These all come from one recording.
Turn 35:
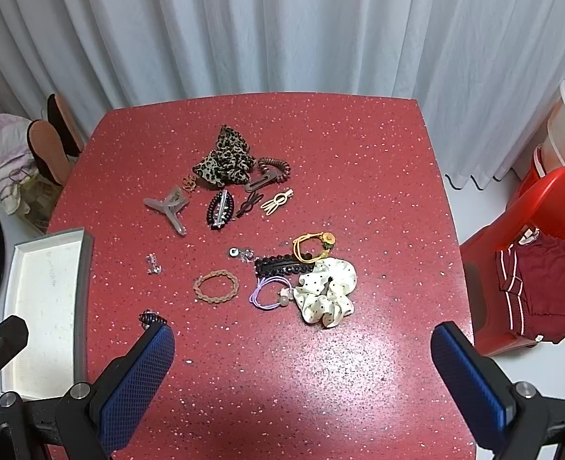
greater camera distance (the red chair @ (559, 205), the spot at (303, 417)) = the red chair @ (559, 205)
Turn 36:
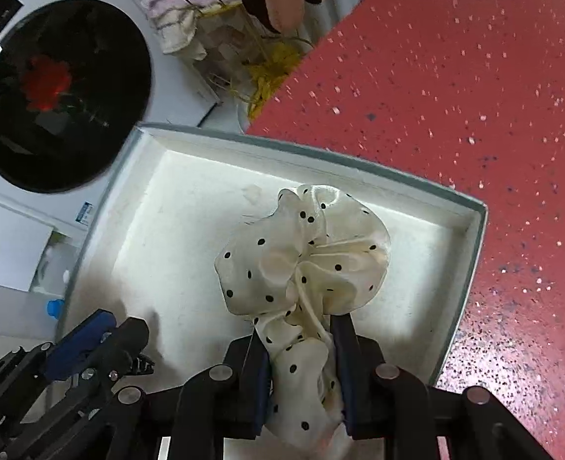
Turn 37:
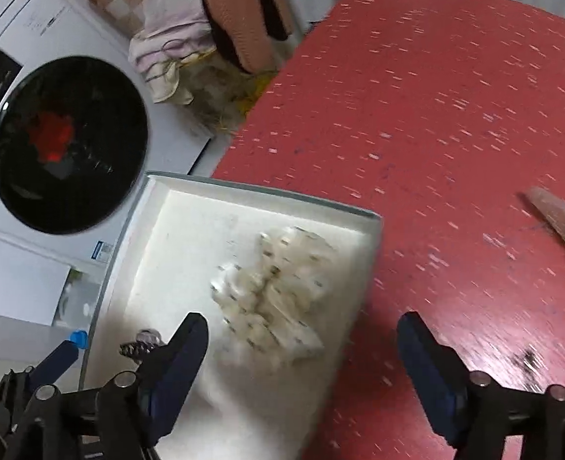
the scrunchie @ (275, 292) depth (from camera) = 0.175 metres
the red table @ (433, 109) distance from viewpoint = 0.205 metres
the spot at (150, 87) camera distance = 0.570 metres
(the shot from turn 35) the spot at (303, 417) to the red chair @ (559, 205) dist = 0.768 metres
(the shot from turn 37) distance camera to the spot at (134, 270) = 0.262 metres
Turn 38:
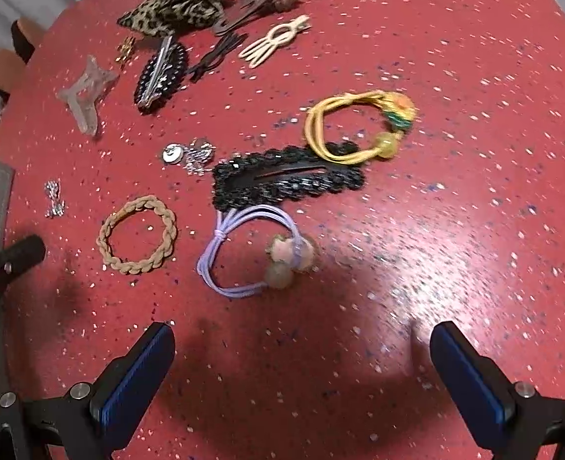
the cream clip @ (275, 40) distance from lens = 0.179 metres
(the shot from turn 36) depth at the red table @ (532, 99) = 0.136 metres
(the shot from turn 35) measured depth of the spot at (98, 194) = 0.510 metres
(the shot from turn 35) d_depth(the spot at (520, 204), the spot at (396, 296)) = 0.182 metres
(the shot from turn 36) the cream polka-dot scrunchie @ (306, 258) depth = 0.107 metres
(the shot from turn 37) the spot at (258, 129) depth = 0.264 metres
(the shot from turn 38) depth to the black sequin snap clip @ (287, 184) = 0.149 metres
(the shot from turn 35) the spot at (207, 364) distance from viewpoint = 0.355 metres
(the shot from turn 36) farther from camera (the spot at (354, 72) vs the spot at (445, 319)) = the spot at (354, 72)
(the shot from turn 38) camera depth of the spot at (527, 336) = 0.111 metres
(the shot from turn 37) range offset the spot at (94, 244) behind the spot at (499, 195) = 0.654 metres
